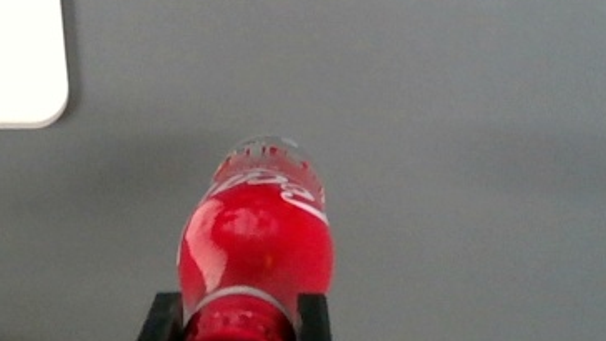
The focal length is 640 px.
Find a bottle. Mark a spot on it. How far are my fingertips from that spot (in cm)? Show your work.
Where the fingertips would meet: pixel (230, 329), depth ~ 15.5 cm
Bottle: pixel (257, 245), depth ~ 17.5 cm
Forward = object depth - fingertip depth = 17.5 - 15.5 = 2.0 cm
Right of the fingertips ~ 0.6 cm
Down from the fingertips ~ -1.6 cm
Total distance = sqrt(forward**2 + right**2 + down**2) = sqrt(2.0**2 + 0.6**2 + (-1.6)**2) = 2.6 cm
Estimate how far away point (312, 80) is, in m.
0.54
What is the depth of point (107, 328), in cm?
60.4
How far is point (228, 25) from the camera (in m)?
0.54
